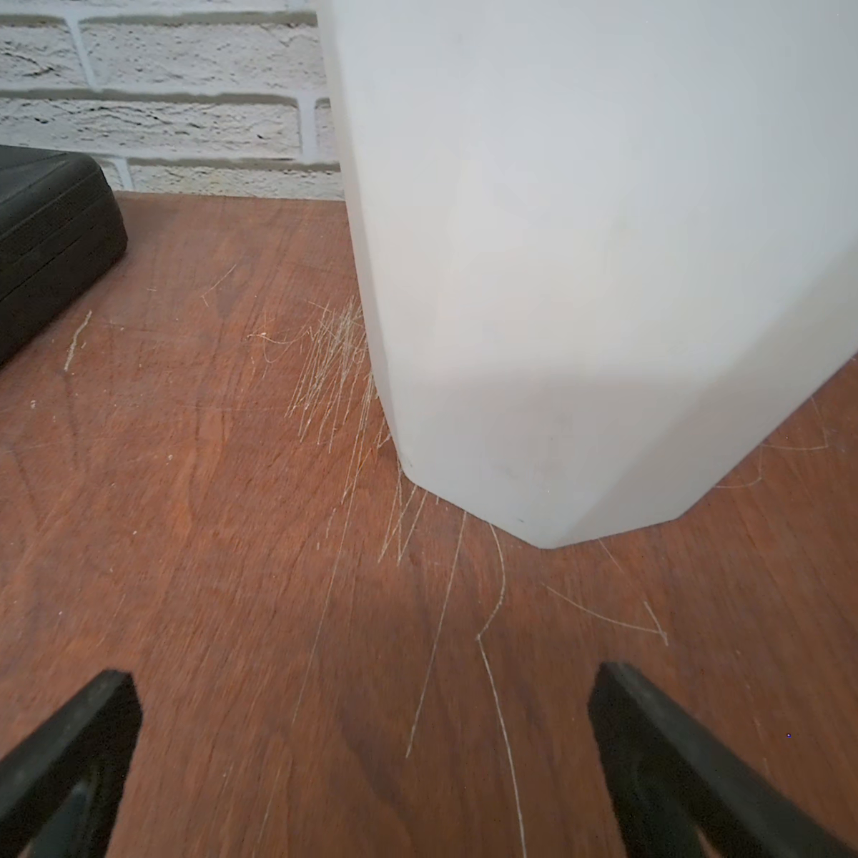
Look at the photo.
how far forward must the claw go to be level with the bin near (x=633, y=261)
Estimated 4.0 centimetres.
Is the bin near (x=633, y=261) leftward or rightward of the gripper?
I'm going with right.
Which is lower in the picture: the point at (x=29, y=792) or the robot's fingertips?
In the picture, the point at (x=29, y=792) appears lower than the robot's fingertips.
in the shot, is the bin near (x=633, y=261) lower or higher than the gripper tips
The bin near (x=633, y=261) is higher in the shot.
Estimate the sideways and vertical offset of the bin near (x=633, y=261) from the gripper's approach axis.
Shift 5.3 centimetres to the right and 7.1 centimetres up.
